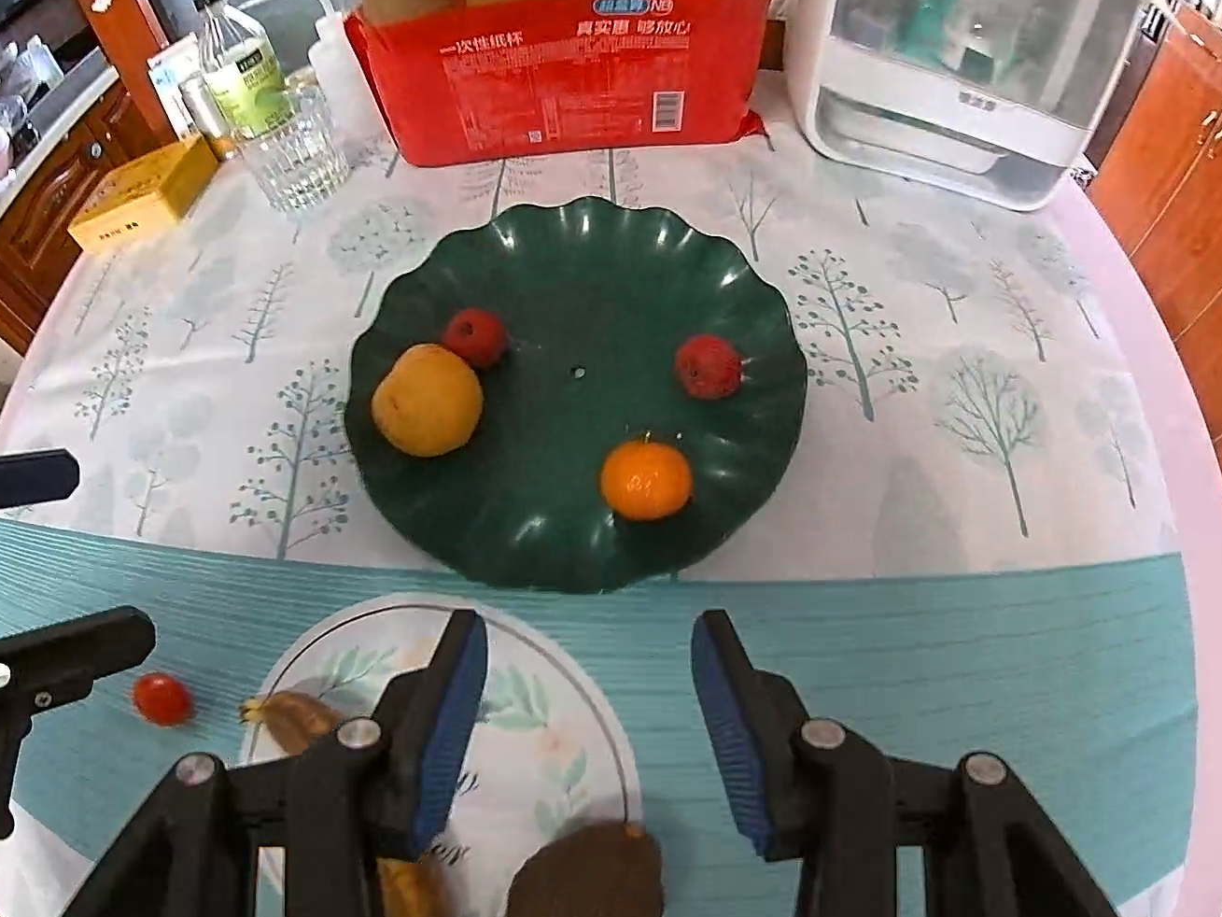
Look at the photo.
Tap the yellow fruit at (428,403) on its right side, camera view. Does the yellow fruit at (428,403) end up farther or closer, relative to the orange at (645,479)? farther
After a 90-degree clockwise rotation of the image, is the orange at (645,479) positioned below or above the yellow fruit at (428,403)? below
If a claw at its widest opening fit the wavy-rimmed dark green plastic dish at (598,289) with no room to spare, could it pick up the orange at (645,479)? yes
